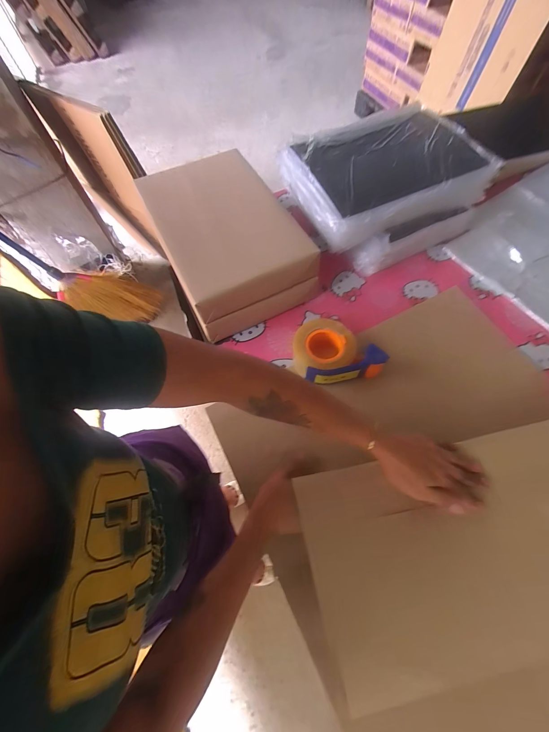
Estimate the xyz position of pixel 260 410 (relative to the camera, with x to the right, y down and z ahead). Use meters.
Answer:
(-0.017, 0.057, 0.367)

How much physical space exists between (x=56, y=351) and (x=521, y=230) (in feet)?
3.278

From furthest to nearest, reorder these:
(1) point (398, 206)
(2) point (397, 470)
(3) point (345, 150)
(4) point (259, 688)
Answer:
(4) point (259, 688) > (3) point (345, 150) > (1) point (398, 206) > (2) point (397, 470)

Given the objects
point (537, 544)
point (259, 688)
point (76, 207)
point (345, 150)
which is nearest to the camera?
point (537, 544)

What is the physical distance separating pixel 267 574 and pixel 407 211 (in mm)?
1338

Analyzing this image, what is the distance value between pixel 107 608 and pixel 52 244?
164.6cm

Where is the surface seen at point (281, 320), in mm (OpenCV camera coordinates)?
(15, -102, 649)

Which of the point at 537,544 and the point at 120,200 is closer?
the point at 537,544

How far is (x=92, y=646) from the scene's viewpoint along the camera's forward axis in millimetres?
203

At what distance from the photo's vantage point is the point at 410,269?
698 mm

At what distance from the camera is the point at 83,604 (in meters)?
0.206

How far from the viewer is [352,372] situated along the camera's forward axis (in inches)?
21.41

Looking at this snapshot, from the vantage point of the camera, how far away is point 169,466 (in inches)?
19.46

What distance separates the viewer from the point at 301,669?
1063mm

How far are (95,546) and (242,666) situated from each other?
1.330 metres

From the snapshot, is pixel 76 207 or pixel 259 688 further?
pixel 76 207

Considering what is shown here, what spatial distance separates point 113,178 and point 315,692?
2188 millimetres

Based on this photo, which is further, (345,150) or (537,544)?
(345,150)

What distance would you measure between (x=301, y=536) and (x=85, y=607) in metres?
0.317

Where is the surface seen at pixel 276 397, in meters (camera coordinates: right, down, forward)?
(0.003, 0.038, 0.356)

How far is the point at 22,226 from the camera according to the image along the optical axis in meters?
1.264

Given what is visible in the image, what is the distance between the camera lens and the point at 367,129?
28.16 inches

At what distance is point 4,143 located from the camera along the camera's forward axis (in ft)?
3.368
